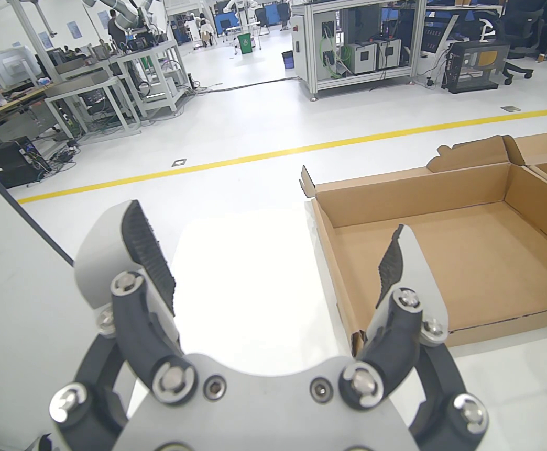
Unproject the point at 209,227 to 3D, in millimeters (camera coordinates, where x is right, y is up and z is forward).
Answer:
(-120, -4, 471)

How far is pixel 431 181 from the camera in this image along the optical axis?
38.6 centimetres

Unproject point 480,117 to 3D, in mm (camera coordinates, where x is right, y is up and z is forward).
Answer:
(1735, 899, 2006)

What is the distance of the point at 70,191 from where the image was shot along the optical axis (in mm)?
2222

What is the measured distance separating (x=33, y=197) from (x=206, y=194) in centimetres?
189.4

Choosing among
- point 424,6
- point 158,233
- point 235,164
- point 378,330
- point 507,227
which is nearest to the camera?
point 378,330

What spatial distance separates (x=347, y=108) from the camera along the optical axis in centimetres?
250.9

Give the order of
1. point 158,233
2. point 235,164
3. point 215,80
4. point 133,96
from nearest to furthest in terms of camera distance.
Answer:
point 158,233, point 235,164, point 133,96, point 215,80

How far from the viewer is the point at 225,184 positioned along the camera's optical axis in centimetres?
187.0

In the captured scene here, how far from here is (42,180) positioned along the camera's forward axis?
2498 millimetres

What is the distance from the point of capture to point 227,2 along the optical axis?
17.839 feet

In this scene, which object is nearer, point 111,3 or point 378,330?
point 378,330

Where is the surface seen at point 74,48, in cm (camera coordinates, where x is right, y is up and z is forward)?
(-334.6, 297.3, 374.8)

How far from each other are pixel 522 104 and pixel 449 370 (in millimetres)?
3169

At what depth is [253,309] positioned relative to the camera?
0.34 metres

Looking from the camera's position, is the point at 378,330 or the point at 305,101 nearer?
the point at 378,330

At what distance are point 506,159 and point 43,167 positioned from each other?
3.73m

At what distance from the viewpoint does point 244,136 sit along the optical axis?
2.42m

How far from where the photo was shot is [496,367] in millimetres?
242

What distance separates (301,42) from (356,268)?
10.299ft

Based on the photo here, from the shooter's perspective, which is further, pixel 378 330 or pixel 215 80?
pixel 215 80

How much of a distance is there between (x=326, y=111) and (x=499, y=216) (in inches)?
97.14

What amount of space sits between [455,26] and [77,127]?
4.92m
